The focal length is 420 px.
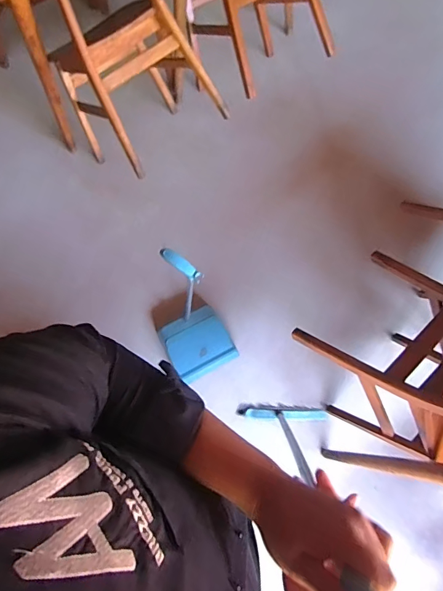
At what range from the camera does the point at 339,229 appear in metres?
2.003

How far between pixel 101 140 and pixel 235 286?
0.941m

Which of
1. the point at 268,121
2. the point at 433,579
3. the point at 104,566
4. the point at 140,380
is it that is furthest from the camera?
the point at 268,121

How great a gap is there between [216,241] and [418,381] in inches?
49.78

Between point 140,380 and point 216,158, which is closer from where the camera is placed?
point 140,380

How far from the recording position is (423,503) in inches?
62.44

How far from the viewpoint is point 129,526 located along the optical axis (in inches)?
9.55

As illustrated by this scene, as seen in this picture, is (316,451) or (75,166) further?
(75,166)

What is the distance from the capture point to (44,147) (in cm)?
181.9

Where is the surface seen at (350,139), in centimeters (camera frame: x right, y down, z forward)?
(59.9, -72.9, 197.5)

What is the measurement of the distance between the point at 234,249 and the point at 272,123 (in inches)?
24.99

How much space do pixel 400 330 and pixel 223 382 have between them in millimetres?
742

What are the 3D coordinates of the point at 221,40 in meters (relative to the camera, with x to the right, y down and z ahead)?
(-0.002, -1.117, 1.824)

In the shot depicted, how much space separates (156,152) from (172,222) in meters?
0.333

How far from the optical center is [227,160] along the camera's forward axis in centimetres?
207.7

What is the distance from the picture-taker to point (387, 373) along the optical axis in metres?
1.157

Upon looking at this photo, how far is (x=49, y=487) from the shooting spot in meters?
0.211

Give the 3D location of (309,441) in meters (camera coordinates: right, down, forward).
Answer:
(0.329, 0.547, 1.588)

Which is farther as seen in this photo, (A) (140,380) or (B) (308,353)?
(B) (308,353)

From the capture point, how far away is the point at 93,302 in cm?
192.3

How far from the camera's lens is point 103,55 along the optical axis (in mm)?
1333

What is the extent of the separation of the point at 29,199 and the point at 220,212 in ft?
2.989

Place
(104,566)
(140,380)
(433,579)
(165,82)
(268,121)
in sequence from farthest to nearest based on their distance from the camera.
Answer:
(268,121)
(165,82)
(433,579)
(140,380)
(104,566)
